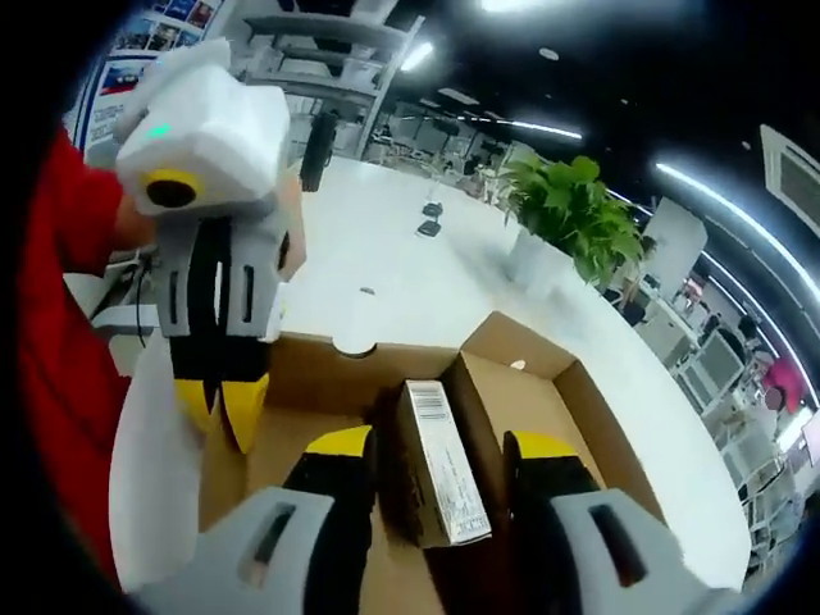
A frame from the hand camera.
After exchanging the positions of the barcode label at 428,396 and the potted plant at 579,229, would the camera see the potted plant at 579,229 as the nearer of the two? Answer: Yes
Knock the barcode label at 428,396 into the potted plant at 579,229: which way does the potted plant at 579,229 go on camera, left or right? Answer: Right
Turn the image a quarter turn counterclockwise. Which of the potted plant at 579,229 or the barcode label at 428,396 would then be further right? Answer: The barcode label
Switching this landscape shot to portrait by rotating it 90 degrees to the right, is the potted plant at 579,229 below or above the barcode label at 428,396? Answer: Below
